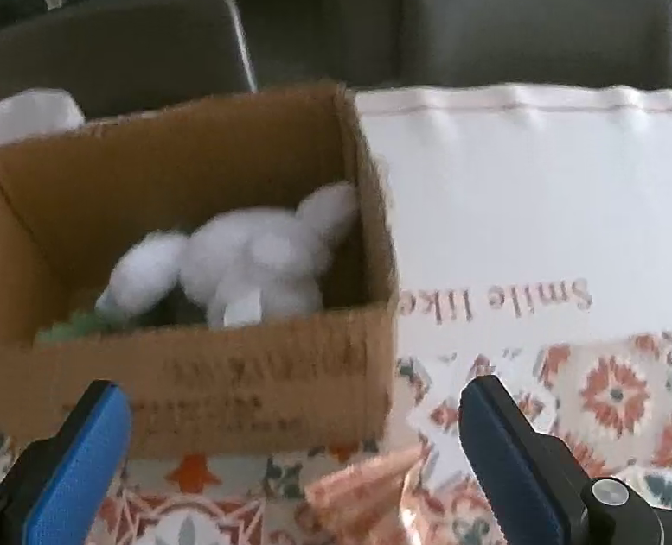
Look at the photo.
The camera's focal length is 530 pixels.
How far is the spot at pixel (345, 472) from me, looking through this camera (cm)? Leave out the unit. 26.9
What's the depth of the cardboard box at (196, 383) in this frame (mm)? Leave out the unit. 216
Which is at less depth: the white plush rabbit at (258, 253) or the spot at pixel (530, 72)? white plush rabbit at (258, 253)
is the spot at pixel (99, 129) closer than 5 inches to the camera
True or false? False.
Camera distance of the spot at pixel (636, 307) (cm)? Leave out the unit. 35.3
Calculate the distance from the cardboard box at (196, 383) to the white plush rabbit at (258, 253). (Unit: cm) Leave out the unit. 6.7
